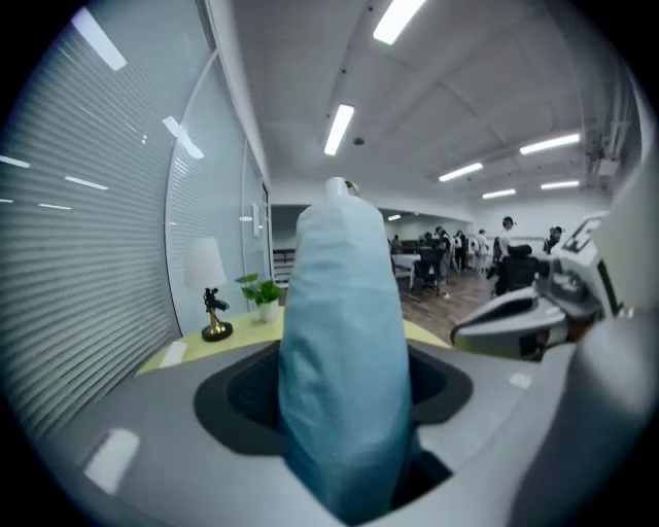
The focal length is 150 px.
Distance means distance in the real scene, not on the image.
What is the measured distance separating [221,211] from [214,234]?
0.23 metres

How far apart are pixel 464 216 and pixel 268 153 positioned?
697.9cm

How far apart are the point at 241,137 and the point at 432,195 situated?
5445 mm

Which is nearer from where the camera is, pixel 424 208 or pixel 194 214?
pixel 194 214

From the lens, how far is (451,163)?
3481mm

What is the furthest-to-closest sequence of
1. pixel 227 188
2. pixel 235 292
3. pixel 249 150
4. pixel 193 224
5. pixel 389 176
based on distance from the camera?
pixel 389 176 > pixel 249 150 > pixel 235 292 > pixel 227 188 > pixel 193 224

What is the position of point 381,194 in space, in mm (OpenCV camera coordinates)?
(1374, -1965, 4040)

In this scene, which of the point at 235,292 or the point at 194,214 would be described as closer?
the point at 194,214

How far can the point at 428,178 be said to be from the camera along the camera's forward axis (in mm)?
4244

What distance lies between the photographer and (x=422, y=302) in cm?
263.8

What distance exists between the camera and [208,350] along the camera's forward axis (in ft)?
1.36

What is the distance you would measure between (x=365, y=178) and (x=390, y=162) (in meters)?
1.04

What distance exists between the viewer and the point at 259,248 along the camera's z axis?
7.884 ft

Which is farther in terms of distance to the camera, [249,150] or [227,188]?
[249,150]

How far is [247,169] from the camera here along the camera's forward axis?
1.61 m

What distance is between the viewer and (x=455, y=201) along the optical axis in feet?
15.31

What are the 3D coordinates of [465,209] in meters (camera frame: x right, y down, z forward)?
(5.290, -2.163, 4.861)

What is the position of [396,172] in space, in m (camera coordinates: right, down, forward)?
(1.890, -2.692, 3.989)

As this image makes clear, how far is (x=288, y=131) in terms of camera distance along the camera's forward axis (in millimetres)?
2592

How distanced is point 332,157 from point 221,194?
3.47 meters

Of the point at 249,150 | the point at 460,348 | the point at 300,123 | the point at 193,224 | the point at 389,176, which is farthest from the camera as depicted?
the point at 389,176

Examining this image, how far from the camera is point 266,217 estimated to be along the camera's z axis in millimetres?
3169

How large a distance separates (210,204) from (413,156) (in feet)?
15.88
